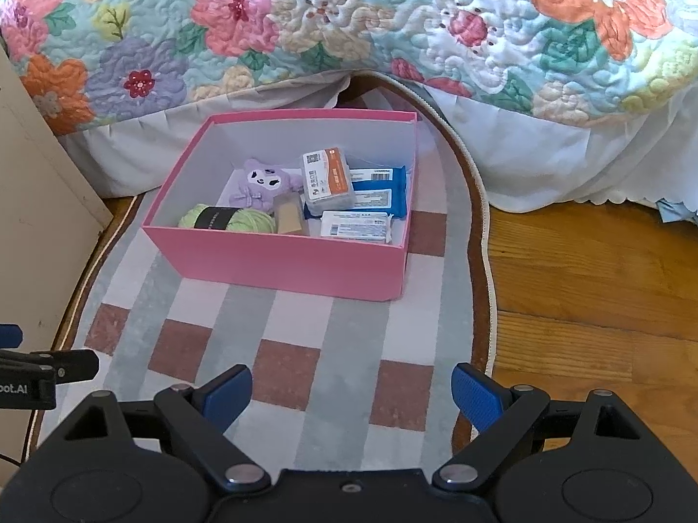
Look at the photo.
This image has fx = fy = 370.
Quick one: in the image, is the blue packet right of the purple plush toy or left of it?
Right.
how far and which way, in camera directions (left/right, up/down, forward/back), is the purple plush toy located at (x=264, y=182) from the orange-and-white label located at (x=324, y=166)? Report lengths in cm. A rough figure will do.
8 cm to the left, then 1 cm down, then 1 cm forward.
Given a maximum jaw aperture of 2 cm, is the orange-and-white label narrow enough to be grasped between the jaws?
No.
